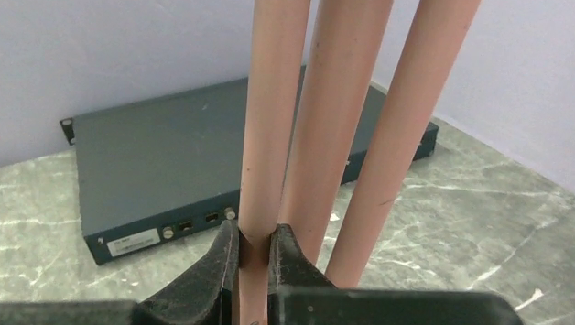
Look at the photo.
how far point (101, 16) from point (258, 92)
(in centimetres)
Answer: It's about 55.4 cm.
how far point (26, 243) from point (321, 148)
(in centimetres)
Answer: It's about 44.2 cm.
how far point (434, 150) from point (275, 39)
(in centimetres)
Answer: It's about 50.5 cm.
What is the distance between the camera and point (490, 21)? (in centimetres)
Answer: It's about 53.4 cm away.
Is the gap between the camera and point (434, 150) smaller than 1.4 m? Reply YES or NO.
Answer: YES.
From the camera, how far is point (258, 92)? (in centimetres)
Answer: I'd say 10.7 cm.
